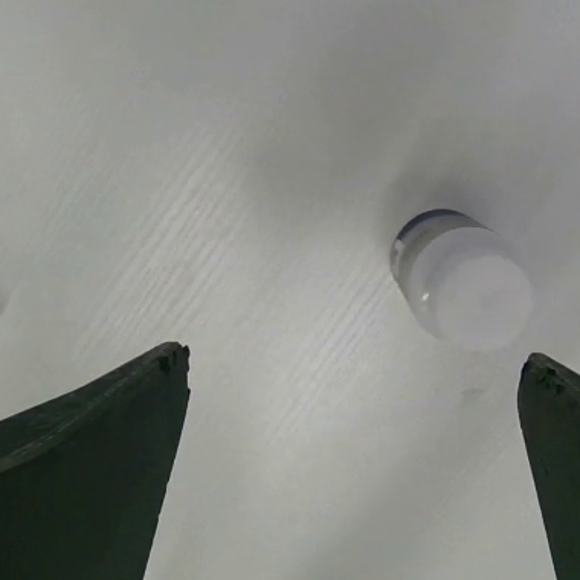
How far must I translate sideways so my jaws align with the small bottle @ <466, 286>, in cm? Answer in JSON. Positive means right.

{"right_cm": 4.2}

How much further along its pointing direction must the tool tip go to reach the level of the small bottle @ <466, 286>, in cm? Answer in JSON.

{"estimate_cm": 6.4}

